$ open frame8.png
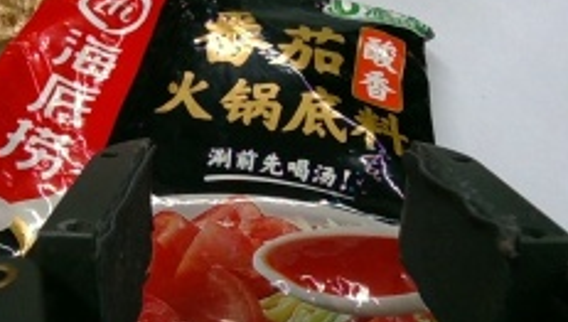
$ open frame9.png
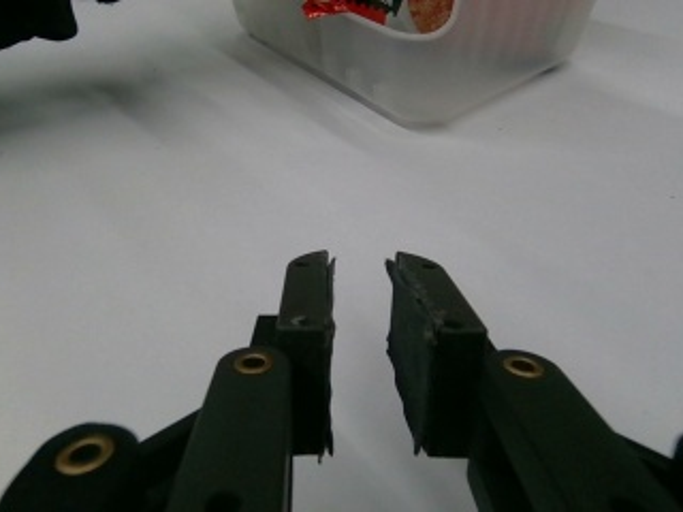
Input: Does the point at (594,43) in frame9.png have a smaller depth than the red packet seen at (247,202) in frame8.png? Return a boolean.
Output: False
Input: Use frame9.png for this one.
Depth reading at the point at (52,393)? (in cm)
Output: 15.6cm.
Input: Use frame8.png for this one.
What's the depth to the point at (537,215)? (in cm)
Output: 7.6cm.
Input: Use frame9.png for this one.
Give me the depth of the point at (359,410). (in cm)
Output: 14.6cm.
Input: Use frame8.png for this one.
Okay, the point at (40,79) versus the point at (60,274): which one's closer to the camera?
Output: The point at (60,274).
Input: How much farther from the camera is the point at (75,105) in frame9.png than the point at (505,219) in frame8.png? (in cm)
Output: 23.2cm.
